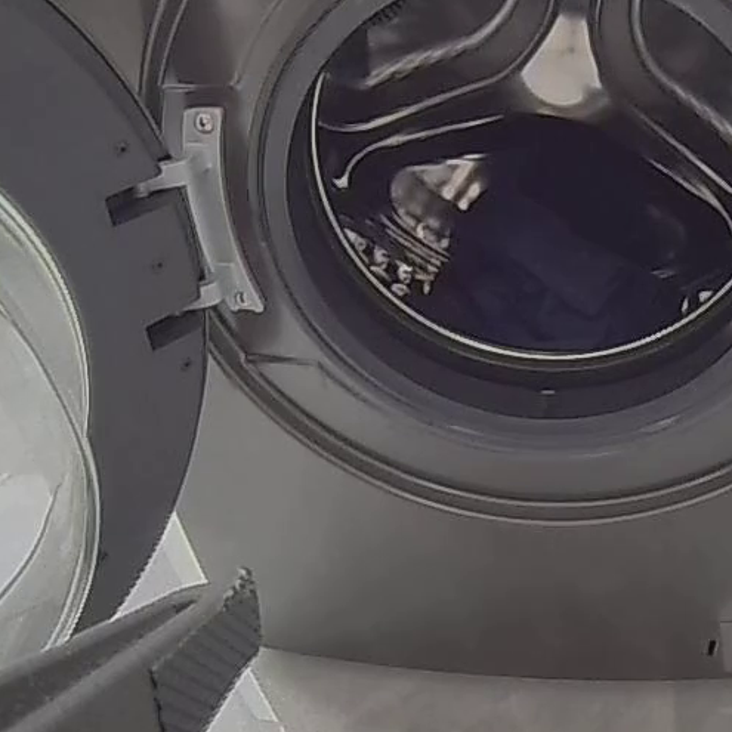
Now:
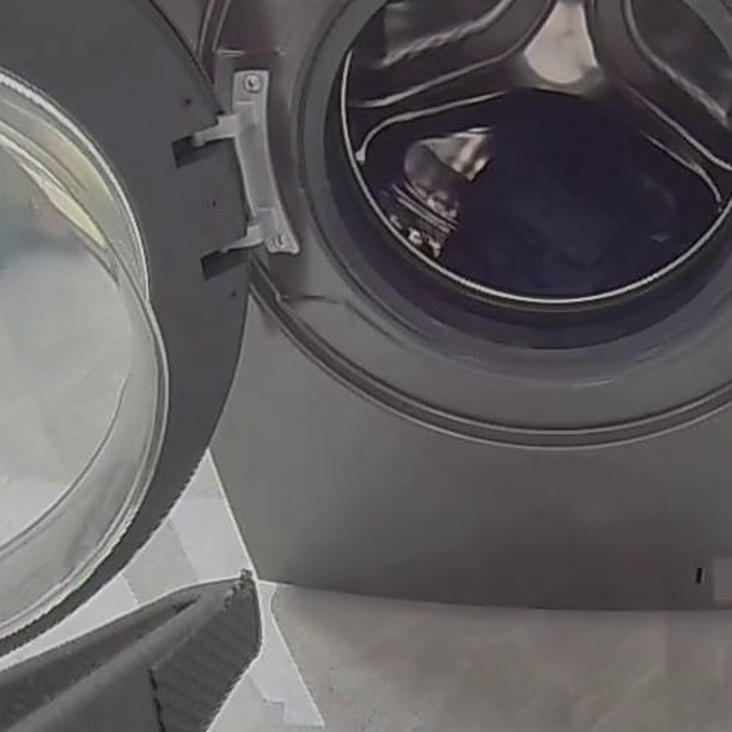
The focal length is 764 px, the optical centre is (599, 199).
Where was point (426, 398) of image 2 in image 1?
[411, 467]
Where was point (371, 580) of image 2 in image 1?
[357, 647]
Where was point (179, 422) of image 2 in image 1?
[122, 519]
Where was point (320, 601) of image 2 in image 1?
[303, 666]
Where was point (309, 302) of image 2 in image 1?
[277, 364]
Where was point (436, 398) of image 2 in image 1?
[423, 467]
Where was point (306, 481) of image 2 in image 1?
[283, 548]
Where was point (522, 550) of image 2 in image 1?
[520, 621]
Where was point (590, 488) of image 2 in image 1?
[594, 561]
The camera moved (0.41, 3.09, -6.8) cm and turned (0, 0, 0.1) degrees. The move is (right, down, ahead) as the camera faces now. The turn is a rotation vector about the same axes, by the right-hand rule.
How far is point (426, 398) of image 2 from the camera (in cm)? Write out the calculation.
Same point in image 1: (411, 467)
Lens distortion: too large to triangulate
Estimated depth: about 56.7 cm
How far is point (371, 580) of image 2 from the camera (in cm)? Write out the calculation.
Same point in image 1: (357, 647)
Lens distortion: too large to triangulate
Estimated depth: about 66.6 cm
